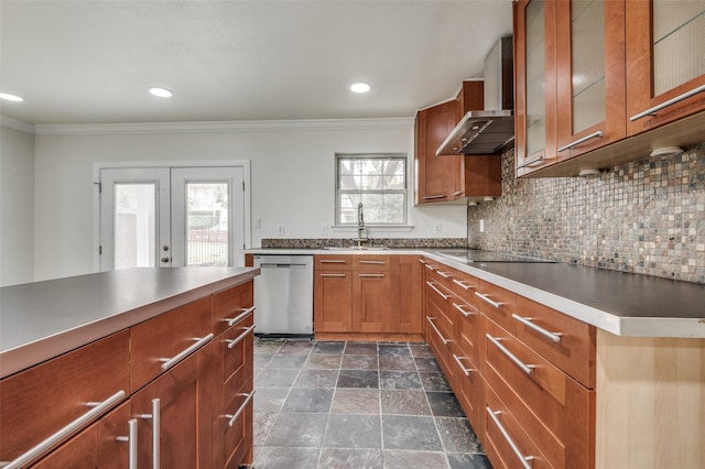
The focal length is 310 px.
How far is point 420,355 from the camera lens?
109 inches

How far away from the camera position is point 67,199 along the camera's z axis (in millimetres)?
3922

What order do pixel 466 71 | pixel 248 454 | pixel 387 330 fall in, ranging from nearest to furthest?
pixel 248 454 < pixel 466 71 < pixel 387 330

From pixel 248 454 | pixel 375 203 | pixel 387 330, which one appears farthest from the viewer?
pixel 375 203

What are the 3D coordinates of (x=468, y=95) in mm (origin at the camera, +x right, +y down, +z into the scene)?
(1004, -1203, 2660)

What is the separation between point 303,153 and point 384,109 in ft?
3.62

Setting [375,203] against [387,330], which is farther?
[375,203]

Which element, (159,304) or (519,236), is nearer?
(159,304)

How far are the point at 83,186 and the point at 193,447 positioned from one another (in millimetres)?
4360

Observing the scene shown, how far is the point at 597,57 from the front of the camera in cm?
113

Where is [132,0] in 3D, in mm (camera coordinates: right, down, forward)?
(-1271, -1354, 1781)

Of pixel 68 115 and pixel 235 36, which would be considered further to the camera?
pixel 68 115

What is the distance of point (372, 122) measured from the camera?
12.0 feet

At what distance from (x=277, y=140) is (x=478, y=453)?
3546mm

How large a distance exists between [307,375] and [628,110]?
238 cm

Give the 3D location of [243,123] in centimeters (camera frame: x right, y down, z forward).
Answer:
(-132, -135, 376)

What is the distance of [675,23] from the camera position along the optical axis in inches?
33.6

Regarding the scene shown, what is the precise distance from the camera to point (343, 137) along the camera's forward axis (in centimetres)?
373

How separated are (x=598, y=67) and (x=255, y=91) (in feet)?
8.82

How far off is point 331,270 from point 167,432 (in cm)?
232

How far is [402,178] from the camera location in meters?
3.78

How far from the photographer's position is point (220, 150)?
3816 mm

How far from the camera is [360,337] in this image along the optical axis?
3139 millimetres
